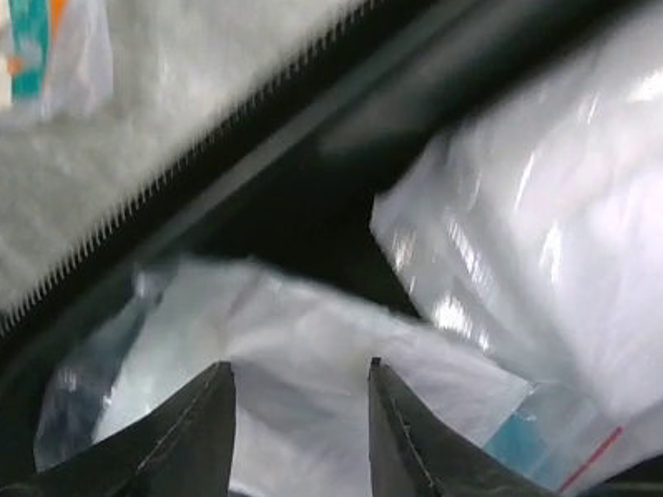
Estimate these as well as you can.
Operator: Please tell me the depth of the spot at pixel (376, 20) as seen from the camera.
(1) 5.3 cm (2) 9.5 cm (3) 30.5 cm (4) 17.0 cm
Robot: 2
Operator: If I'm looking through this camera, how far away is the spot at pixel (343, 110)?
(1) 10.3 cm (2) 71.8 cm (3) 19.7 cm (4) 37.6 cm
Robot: 1
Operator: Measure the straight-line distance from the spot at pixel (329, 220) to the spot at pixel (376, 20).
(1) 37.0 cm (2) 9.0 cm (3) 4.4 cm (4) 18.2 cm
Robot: 2
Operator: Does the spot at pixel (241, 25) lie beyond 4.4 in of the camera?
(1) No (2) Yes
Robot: 2
